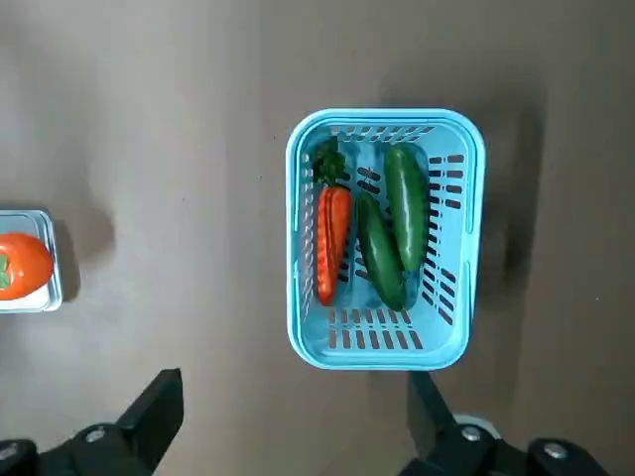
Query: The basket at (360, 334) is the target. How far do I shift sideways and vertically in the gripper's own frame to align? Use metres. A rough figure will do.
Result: Go 0.06 m to the right and 0.10 m down.
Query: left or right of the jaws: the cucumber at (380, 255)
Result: Hmm, right.
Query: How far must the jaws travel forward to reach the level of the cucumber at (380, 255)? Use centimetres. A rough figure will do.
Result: About 34 cm along the axis.
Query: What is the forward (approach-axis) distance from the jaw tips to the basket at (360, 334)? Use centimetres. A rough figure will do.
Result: 31 cm ahead.
